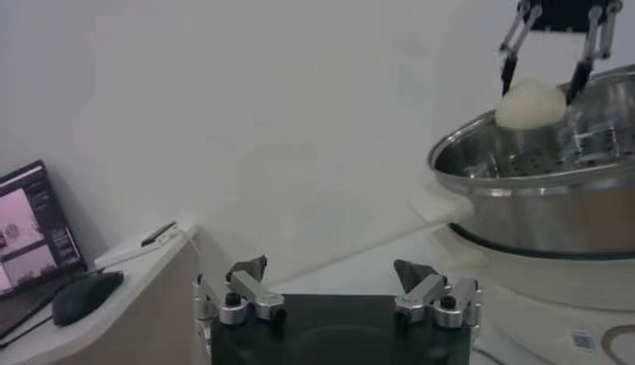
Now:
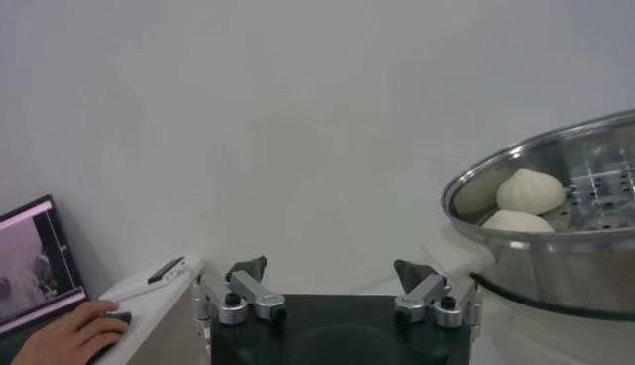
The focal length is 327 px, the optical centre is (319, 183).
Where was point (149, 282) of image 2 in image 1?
[142, 244]
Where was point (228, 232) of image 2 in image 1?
[220, 198]
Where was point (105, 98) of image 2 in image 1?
[92, 61]
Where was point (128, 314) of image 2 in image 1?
[120, 273]
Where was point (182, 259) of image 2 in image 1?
[174, 224]
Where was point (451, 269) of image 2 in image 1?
[432, 219]
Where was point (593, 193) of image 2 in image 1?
[578, 152]
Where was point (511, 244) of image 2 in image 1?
[493, 193]
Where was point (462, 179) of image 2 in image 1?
[450, 138]
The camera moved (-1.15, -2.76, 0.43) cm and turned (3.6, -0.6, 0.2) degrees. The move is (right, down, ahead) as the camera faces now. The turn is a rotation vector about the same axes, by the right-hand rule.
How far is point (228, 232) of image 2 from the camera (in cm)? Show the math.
Same point in image 1: (220, 198)
Lens distortion: small
Without the rotation = (220, 198) rotated by (-3.6, 0.6, -0.2) degrees = (223, 219)
Parallax in y = 219 - 232 = -13 px
Pixels from centre = 219 - 183 = 36 px
Depth = (focal length * move down - pixels from centre * move ahead) / parallax = (327 * (-2.76) - 36 * 0.43) / (-13) = (-902.52 - 15.48) / (-13) = -918 / (-13) = 70.6 cm
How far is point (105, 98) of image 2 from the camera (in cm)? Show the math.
Same point in image 1: (92, 61)
Lens distortion: small
Without the rotation = (92, 61) rotated by (-3.6, 0.6, -0.2) degrees = (101, 85)
Parallax in y = 85 - 98 = -13 px
Pixels from centre = 85 - 183 = -98 px
Depth = (focal length * move down - pixels from centre * move ahead) / parallax = (327 * (-2.76) - (-98) * 0.43) / (-13) = (-902.52 - (-42.14)) / (-13) = -860.38 / (-13) = 66.2 cm
